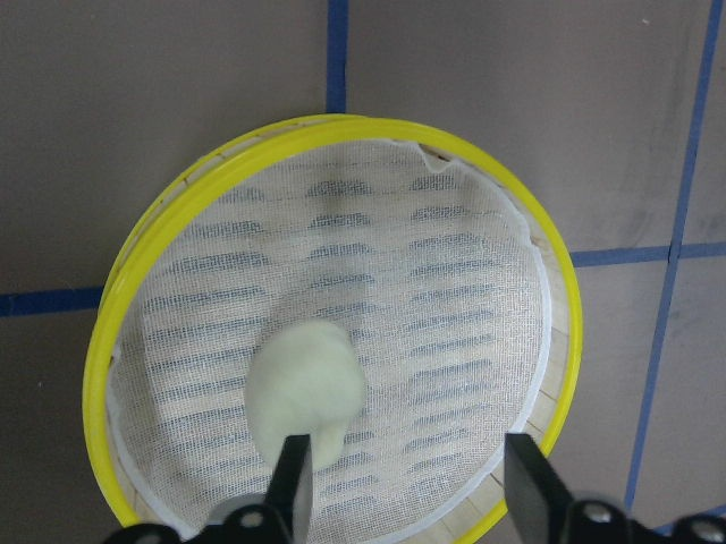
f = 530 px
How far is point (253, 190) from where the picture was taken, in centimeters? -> It's about 21.5 cm away.
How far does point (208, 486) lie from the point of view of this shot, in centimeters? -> Somewhere near 24.1 cm.
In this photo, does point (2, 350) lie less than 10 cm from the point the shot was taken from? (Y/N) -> N
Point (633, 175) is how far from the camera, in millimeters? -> Roughly 321 mm from the viewpoint.
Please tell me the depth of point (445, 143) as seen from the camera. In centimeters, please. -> It's about 21.8 cm away.
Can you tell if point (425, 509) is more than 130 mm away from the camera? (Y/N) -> Y
